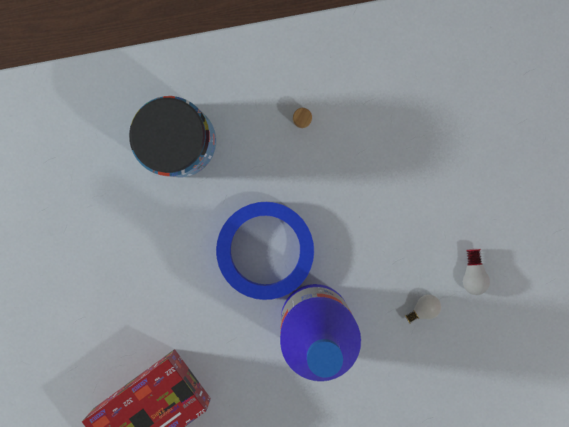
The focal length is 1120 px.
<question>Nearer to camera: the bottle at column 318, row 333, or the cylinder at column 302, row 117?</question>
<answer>The bottle.</answer>
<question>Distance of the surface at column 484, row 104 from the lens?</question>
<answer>4.0 ft.</answer>
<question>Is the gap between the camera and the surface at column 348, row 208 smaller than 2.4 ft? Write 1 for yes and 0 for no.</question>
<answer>0</answer>
